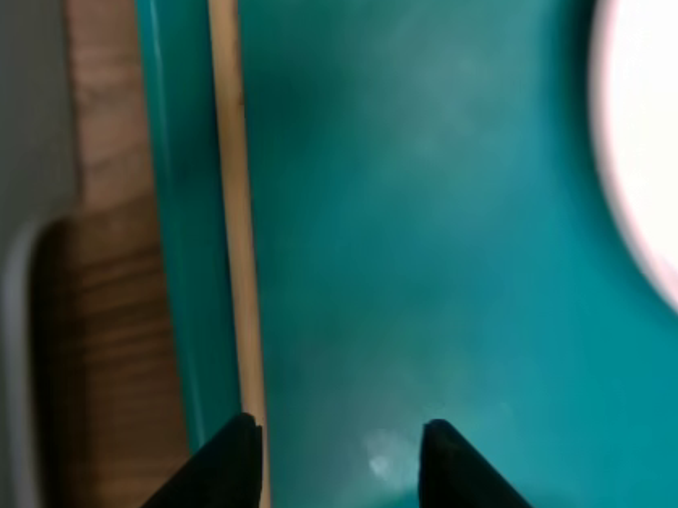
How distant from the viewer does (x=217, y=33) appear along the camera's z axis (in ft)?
0.456

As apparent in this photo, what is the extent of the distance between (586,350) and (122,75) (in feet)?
0.534

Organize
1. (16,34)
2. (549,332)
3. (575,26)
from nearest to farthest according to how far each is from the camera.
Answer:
(16,34) → (575,26) → (549,332)

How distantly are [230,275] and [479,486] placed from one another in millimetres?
106

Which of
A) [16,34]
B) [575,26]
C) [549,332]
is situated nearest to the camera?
[16,34]

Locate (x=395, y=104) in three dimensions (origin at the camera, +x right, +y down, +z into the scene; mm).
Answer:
(16, -42, 148)

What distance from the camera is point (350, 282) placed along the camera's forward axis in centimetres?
16.1

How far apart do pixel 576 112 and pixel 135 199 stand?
0.130 m

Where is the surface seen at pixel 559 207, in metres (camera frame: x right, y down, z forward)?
(0.065, -0.014, 0.155)

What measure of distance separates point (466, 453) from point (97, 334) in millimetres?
129

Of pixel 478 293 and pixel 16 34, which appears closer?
pixel 16 34

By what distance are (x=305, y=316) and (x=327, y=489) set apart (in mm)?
63

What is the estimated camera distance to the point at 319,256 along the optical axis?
0.158 m

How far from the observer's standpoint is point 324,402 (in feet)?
0.559

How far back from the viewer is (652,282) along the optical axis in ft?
0.531

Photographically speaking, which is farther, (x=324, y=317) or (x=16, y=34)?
(x=324, y=317)

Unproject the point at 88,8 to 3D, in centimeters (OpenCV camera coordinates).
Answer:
(-6.8, -6.7, 14.3)

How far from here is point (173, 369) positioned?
0.169 m

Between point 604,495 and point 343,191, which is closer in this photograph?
point 343,191

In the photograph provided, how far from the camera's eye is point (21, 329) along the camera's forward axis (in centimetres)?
13.3

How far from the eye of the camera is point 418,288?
0.161 meters

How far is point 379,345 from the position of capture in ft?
0.544

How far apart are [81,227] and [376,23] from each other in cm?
10.3
